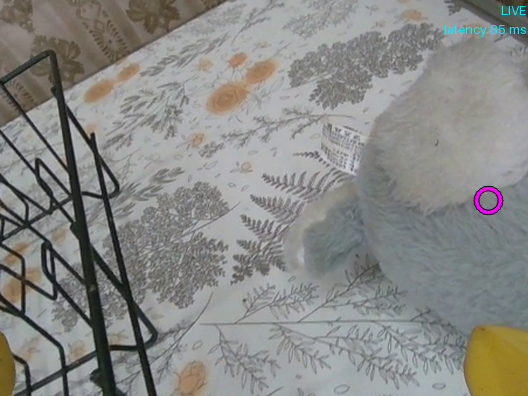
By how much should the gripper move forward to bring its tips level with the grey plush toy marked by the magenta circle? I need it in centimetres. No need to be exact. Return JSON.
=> {"estimate_cm": 8}
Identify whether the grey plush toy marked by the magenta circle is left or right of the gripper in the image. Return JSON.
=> {"estimate": "right"}
